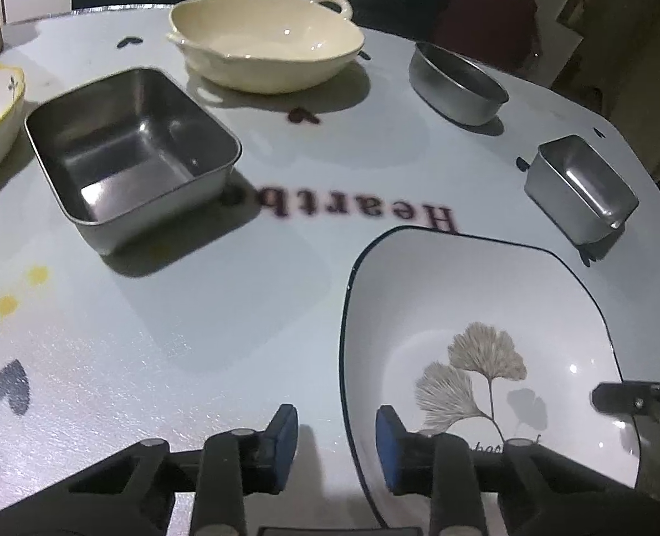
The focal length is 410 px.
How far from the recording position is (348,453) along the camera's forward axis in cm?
19.4

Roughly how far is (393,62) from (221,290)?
383 mm

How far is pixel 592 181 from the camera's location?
0.39 meters

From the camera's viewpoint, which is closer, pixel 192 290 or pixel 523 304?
pixel 192 290

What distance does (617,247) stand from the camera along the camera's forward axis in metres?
0.38

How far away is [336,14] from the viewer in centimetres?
38.8

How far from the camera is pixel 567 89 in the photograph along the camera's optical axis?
94.32 inches

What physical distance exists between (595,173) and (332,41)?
317mm

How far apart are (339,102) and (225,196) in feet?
0.56

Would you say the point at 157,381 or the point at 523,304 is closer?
the point at 157,381

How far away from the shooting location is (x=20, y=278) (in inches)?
7.84

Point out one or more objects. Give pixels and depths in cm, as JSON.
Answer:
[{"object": "white square ginkgo-print plate", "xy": [479, 336], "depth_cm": 24.7}]

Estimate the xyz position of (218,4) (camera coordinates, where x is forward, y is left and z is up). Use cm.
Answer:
(35.9, 11.6, 27.9)

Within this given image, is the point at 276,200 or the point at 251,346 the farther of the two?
the point at 276,200

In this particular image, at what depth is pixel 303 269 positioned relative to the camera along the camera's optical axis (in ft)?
0.83

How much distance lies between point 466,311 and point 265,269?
126 mm

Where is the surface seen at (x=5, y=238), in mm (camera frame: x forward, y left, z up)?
(210, 211, 27)

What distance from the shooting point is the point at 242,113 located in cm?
32.9
